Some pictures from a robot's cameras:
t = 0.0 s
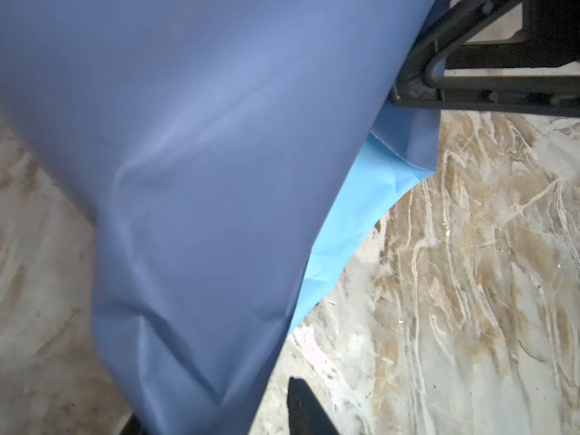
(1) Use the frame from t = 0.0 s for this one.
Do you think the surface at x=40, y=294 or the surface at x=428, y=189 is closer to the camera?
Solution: The surface at x=40, y=294.
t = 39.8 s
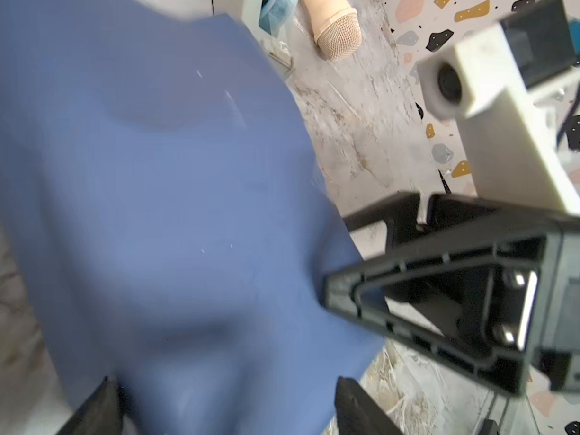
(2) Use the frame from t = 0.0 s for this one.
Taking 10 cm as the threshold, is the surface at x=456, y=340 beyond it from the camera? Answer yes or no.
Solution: Yes.
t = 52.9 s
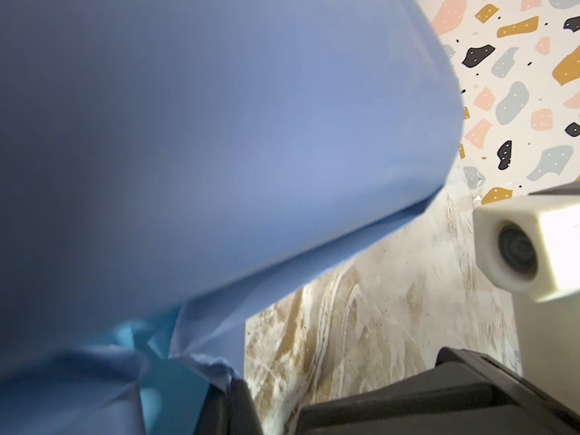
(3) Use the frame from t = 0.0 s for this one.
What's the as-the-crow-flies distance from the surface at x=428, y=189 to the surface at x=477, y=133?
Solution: 6.9 cm.
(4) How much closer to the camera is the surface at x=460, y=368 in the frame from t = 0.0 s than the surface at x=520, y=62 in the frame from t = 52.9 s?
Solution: 40.7 cm.
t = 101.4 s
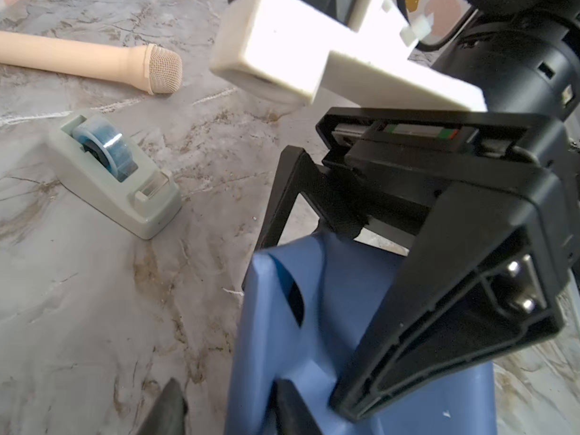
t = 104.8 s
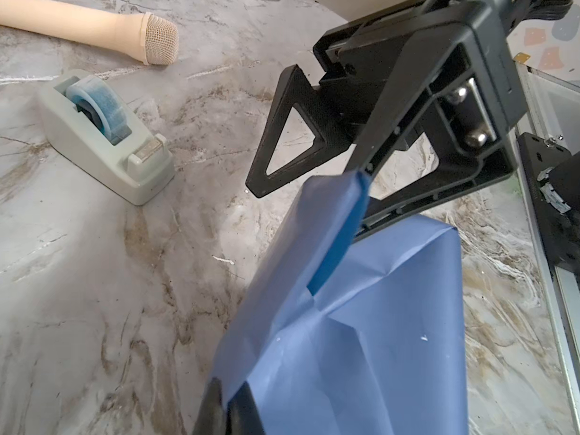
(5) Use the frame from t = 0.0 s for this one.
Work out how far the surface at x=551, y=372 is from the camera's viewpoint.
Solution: 21.1 cm.
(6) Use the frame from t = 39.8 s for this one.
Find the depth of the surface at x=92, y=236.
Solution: 8.8 cm.
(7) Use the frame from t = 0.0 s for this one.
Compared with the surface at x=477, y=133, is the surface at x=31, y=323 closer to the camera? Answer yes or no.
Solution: Yes.
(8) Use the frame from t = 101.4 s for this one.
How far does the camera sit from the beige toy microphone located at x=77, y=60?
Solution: 31.7 cm.
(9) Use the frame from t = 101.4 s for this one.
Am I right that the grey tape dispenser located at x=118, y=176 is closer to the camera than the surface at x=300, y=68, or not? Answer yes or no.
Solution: No.
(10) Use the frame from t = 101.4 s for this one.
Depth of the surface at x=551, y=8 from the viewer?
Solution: 14.3 cm.
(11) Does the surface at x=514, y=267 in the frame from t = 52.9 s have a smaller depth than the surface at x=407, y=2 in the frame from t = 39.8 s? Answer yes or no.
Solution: Yes.
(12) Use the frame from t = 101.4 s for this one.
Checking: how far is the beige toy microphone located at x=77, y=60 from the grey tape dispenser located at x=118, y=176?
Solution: 17.7 cm.
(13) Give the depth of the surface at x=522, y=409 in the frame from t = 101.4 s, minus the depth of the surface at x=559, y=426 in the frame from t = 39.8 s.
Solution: -34.6 cm.
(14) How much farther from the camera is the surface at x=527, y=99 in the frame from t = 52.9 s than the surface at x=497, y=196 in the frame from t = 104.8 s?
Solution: 14.9 cm.
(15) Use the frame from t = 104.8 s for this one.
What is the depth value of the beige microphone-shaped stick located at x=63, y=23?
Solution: 30.8 cm.
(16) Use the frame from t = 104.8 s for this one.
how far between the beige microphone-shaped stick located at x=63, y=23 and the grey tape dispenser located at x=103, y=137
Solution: 17.8 cm.
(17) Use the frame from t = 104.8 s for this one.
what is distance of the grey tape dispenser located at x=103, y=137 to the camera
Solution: 23.8 cm.
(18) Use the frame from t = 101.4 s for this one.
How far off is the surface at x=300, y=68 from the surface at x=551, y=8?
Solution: 11.3 cm.
